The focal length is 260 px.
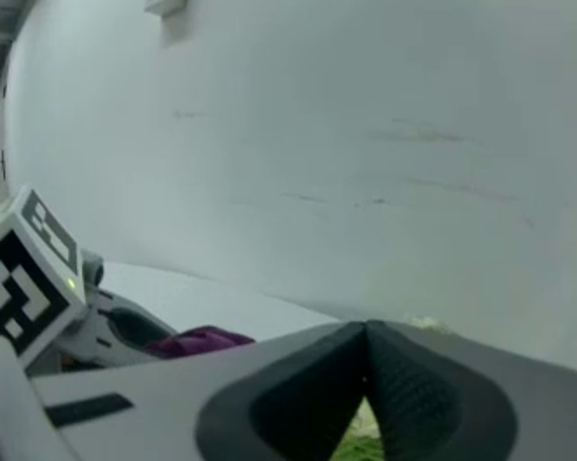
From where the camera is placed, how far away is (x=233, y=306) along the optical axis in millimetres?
454

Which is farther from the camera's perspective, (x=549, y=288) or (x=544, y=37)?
(x=549, y=288)

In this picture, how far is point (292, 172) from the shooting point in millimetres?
385

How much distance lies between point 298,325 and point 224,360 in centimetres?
32.1

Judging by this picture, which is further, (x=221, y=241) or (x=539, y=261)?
(x=221, y=241)

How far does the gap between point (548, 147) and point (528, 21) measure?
16.0 cm

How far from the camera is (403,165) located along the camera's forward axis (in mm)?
297

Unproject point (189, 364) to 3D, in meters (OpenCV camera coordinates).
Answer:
(-0.032, 0.041, 0.081)

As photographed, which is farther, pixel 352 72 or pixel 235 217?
pixel 235 217

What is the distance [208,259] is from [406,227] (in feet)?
1.242

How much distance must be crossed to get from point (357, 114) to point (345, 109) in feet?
0.063

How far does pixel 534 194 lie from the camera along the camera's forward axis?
218mm

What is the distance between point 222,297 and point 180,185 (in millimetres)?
228

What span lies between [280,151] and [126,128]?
457mm

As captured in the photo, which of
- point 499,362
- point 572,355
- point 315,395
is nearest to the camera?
point 499,362

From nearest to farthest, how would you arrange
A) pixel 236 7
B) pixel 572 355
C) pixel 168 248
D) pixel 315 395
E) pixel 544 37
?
1. pixel 315 395
2. pixel 544 37
3. pixel 572 355
4. pixel 236 7
5. pixel 168 248

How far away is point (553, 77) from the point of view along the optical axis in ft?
0.547

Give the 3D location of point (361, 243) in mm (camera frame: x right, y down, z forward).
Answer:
(98, 20, 356)

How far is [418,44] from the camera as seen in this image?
0.244 metres

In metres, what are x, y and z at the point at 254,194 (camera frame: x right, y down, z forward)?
(-0.056, -0.056, 0.434)

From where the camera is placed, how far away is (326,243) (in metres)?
0.386

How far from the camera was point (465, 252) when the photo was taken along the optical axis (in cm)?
28.2

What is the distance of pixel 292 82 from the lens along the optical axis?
0.348 meters
